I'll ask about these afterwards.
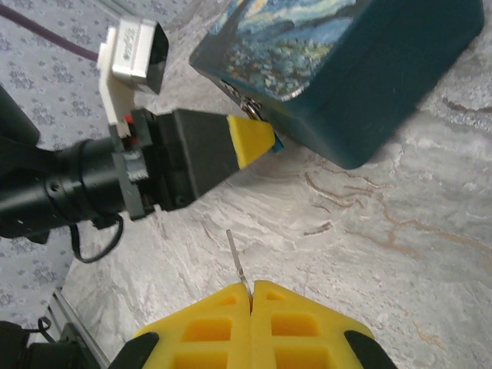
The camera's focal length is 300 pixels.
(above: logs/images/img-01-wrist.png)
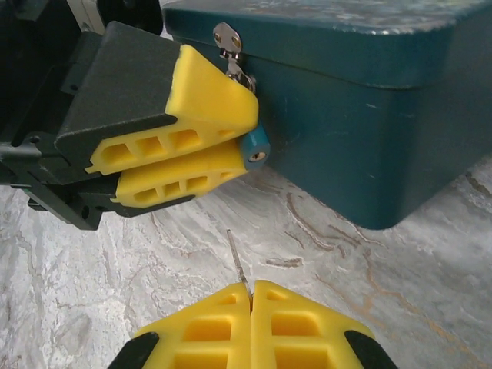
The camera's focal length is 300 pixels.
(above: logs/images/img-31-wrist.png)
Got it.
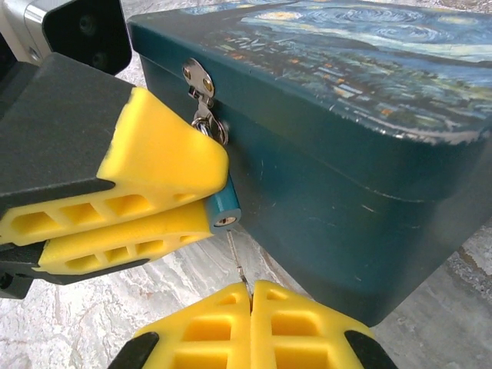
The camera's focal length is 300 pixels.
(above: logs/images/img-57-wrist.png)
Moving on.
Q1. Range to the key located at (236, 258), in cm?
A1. 18.7 cm

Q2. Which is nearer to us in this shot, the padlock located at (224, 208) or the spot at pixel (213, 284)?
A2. the padlock located at (224, 208)

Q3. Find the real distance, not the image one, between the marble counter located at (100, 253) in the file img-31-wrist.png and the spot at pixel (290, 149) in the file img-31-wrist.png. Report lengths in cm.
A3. 22.4 cm

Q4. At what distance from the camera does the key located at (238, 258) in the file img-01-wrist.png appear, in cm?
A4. 25.8 cm

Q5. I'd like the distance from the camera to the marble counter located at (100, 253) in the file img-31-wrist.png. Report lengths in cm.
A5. 27.8 cm

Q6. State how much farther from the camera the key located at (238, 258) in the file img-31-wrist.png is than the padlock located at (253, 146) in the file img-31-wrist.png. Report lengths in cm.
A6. 7.6 cm

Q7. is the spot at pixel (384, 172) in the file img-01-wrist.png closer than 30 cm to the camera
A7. yep

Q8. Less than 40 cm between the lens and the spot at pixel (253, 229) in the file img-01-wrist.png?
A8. yep

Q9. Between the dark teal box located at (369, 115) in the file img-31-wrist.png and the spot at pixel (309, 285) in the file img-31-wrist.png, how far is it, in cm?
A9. 11.2 cm

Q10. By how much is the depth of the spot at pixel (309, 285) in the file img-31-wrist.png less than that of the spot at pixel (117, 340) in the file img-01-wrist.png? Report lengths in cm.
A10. 21.2 cm

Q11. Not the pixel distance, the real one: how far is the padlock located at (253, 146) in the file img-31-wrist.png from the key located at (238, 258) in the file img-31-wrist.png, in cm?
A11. 10.0 cm

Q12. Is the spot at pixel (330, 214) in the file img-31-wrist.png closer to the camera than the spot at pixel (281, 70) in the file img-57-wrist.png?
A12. nope

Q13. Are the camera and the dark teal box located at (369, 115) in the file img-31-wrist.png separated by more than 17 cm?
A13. nope

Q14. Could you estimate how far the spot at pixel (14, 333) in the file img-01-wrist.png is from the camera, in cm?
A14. 39.9 cm

